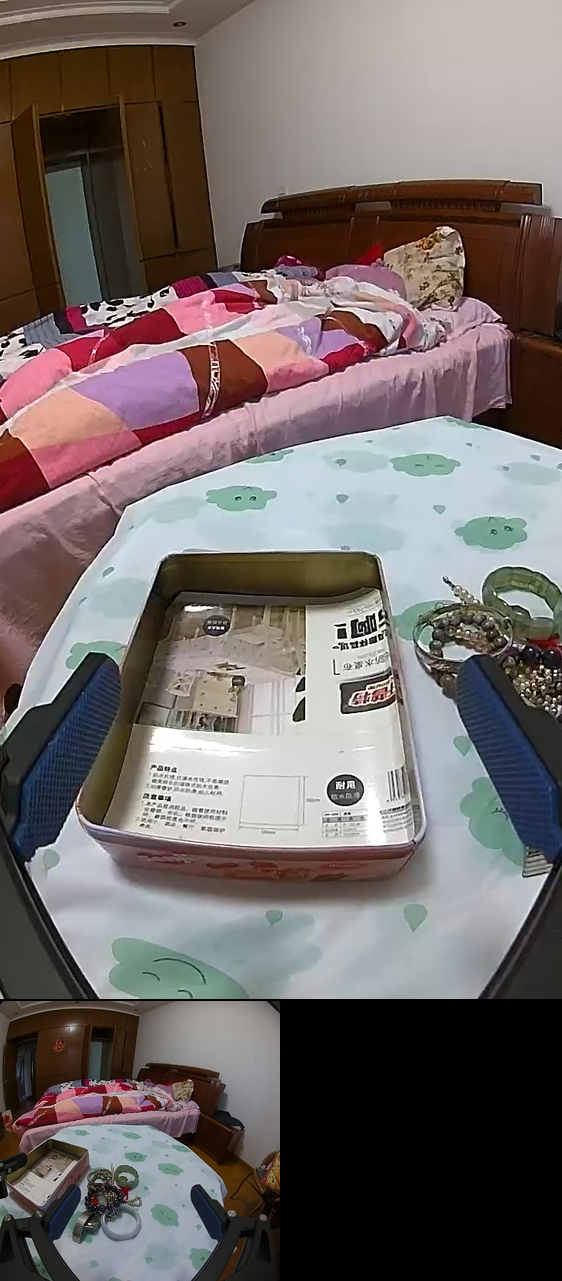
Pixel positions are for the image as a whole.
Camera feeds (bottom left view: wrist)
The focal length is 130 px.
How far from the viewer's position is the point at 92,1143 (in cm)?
42.2

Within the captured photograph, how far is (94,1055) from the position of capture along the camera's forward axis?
3.27 m

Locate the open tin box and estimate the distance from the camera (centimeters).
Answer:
(52, 1173), 27.5 centimeters

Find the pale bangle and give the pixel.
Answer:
(121, 1223)

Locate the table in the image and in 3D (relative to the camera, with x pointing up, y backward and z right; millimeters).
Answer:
(171, 1152), at (-36, -424, 102)

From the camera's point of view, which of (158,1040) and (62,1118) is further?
(158,1040)

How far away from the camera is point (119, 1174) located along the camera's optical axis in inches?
12.61

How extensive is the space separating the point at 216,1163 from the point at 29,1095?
5.65 metres

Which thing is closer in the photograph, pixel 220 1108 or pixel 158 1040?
pixel 220 1108

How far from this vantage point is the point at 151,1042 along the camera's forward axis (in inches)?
99.04

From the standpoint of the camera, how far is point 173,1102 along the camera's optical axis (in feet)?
4.72

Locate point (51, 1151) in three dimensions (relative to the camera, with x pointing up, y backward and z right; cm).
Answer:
(-2.9, -34.2, -27.3)

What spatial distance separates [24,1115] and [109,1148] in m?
0.90

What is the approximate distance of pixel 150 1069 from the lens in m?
2.58

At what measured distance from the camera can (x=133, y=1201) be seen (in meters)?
0.26

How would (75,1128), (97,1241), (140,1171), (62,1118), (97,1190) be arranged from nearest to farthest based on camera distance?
(97,1241)
(97,1190)
(140,1171)
(75,1128)
(62,1118)

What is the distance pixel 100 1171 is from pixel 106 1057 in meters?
3.88

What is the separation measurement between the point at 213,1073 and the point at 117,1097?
1.36 metres

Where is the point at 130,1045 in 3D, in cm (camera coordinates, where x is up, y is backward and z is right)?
(267.5, -296.1, -23.9)

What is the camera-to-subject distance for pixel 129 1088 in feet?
4.99
